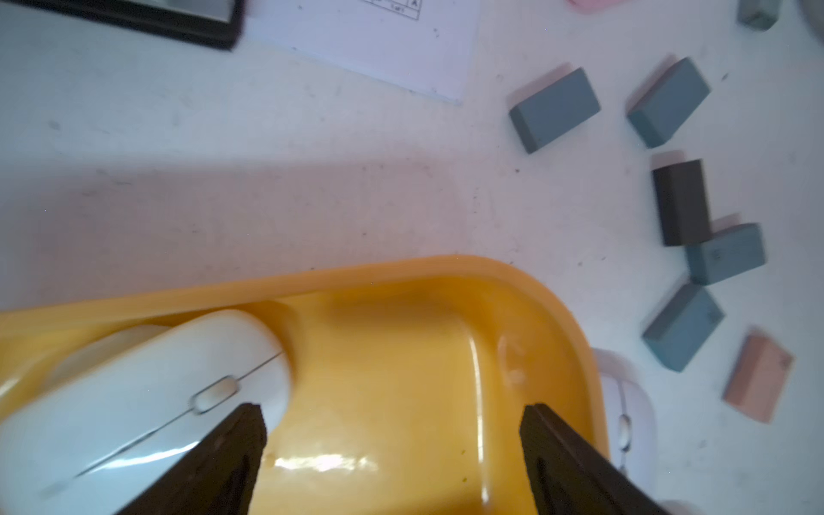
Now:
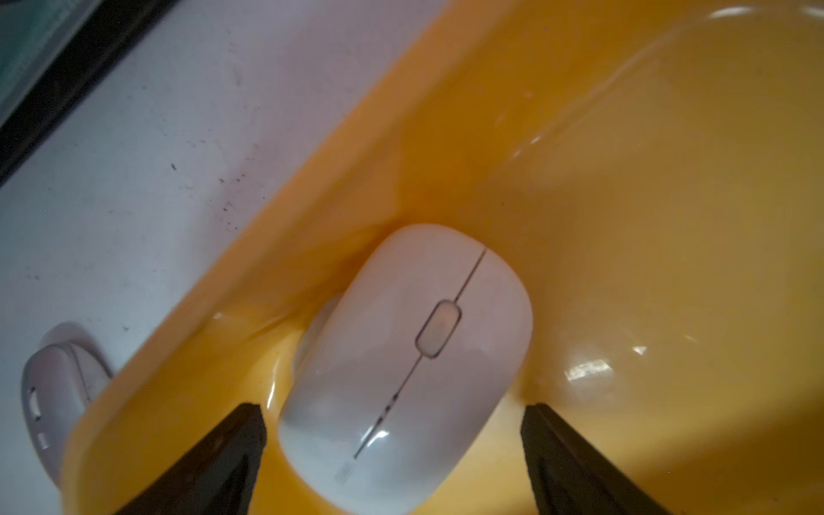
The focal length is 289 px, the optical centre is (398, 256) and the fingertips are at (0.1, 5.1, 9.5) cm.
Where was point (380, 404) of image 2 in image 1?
[132, 436]
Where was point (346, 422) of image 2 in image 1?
[82, 444]
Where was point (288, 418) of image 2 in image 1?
[20, 419]
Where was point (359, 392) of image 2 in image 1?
[114, 420]
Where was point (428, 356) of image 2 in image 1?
[195, 412]
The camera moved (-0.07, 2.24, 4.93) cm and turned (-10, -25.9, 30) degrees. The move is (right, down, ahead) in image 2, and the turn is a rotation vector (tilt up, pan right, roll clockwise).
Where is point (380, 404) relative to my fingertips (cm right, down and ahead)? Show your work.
Match in image 1: (132, 436)
Lens distortion: small, but non-square pixels can throw off triangulation
Depth by eye ~ 8.2 cm
Right of the camera ~ -0.5 cm
Down from the camera ~ 3.9 cm
From the fingertips = (right, down, depth) - fingertips = (-0.5, 3.9, 8.2) - (0.1, 5.1, 9.5) = (-0.6, -1.2, -1.3) cm
Would the fingertips close on that exact spot? maybe
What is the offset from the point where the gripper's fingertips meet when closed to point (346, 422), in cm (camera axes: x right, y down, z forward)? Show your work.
Match in image 1: (82, 444)
Lens distortion: small, but non-square pixels can throw off triangulation
Depth by eye ~ 8.3 cm
Right of the camera ~ -1.5 cm
Down from the camera ~ 4.5 cm
From the fingertips = (right, down, depth) - fingertips = (-1.5, 4.5, 8.3) - (0.1, 5.1, 9.5) = (-1.6, -0.6, -1.2) cm
Would the fingertips close on that exact spot? maybe
